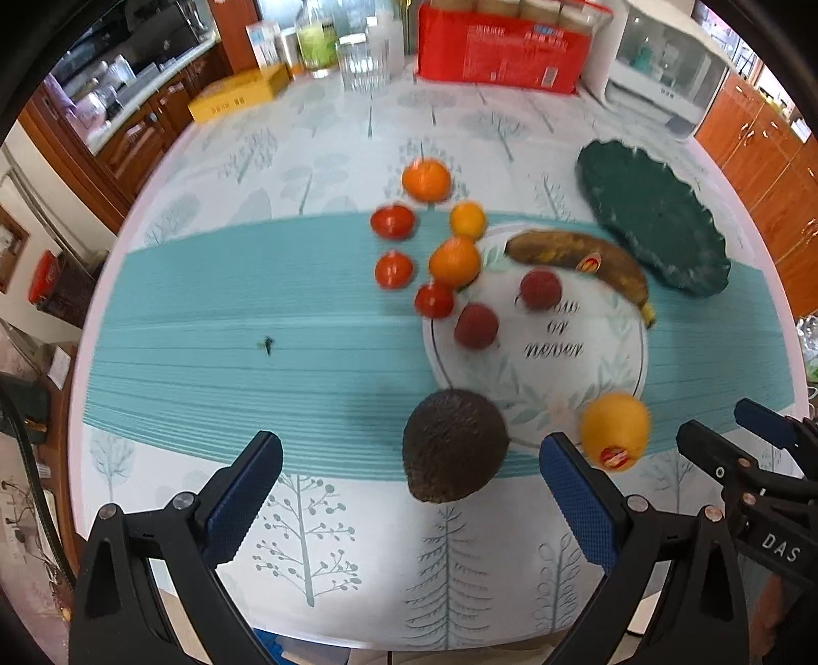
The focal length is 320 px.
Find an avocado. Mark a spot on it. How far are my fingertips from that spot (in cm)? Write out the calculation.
Where the fingertips would meet: at (406, 428), depth ≈ 13.1 cm
Avocado: at (455, 437), depth ≈ 15.6 cm
Ahead = object depth - fingertip depth = 15.6 - 13.1 = 2.5 cm
Right of the fingertips ≈ 2.5 cm
Down from the fingertips ≈ 1.2 cm
Distance = √(ahead² + right² + down²) = √(2.5² + 2.5² + 1.2²) = 3.7 cm
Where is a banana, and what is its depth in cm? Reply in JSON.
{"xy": [569, 250], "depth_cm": 22.5}
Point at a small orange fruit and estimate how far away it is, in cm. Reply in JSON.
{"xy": [427, 178], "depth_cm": 25.0}
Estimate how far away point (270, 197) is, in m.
0.291
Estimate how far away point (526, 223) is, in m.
0.268
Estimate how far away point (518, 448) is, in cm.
20.4
